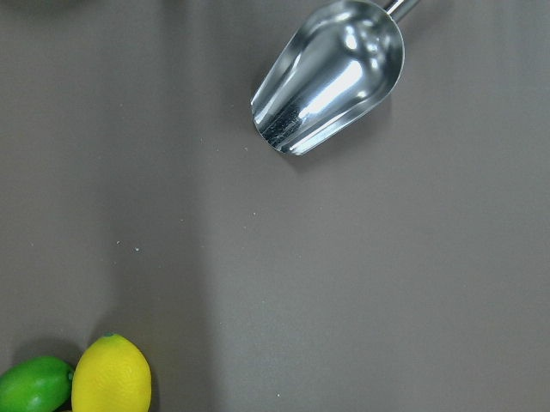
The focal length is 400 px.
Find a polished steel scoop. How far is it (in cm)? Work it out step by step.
Pixel: (330, 77)
Endpoints: (299, 28), (376, 105)
Span in pixels = sqrt((376 - 299)^2 + (105 - 28)^2) = 109 px
Physical span ≈ 9.5 cm
Distance = focal length * physical span / span in pixels = 400 * 9.5 / 109 = 34.9 cm
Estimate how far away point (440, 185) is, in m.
0.384
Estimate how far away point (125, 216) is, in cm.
38.1
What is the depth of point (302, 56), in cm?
35.2
